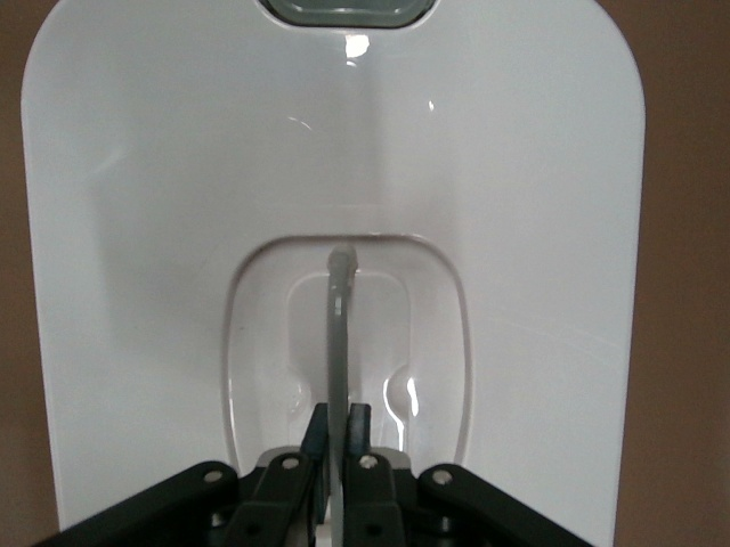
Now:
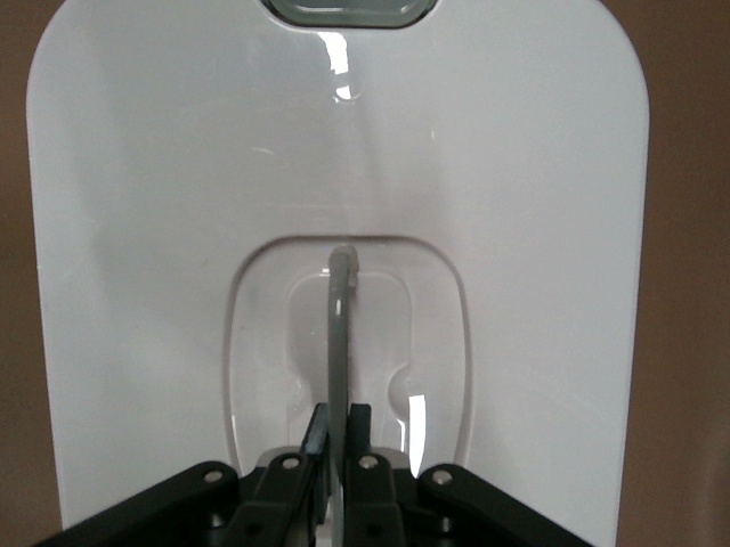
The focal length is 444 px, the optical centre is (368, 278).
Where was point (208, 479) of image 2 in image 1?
on the gripper
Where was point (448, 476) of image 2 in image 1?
on the gripper
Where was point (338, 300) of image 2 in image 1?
moved
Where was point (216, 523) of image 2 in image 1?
on the gripper
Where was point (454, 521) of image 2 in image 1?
on the gripper
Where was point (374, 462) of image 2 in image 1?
on the gripper
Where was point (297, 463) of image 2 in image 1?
on the gripper
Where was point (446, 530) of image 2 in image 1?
on the gripper
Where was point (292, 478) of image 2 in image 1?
on the gripper
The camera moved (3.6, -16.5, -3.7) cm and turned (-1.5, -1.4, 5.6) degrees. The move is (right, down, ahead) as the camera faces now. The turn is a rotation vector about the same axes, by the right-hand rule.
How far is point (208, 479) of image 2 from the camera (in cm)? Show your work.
Match in image 1: it moves with the camera, so can't triangulate
Depth ≈ 10.9 cm
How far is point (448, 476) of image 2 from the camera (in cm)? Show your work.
Match in image 1: it moves with the camera, so can't triangulate
Depth ≈ 11.0 cm
